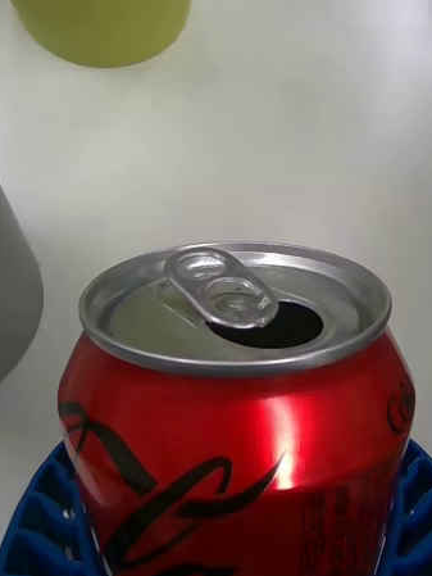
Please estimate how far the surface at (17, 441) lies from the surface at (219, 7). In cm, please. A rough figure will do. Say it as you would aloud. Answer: Forty-two centimetres.
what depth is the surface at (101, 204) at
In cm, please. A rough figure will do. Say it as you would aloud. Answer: Forty-one centimetres.
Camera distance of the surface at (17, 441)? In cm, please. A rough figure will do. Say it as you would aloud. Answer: Thirty-seven centimetres.
